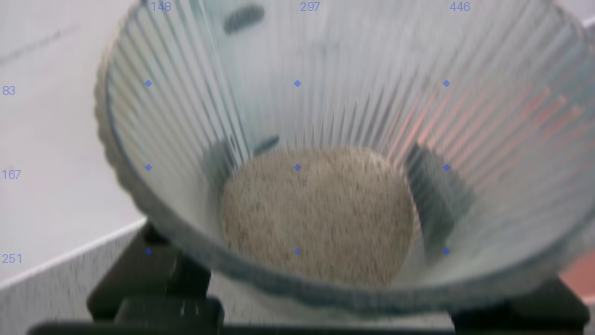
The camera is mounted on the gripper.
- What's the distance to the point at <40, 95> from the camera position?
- 21.8 cm.
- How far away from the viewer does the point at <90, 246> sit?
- 37.6 cm.
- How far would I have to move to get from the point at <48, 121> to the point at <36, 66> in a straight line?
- 4.9 cm.
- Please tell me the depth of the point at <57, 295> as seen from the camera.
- 35.7 cm.
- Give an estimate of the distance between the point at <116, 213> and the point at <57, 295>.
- 12.9 cm.
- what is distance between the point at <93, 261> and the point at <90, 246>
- 2.3 cm.
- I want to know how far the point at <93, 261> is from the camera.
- 36.5 cm.
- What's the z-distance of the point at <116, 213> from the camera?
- 34.4 cm.
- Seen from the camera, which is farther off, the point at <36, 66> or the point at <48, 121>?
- The point at <48, 121>.
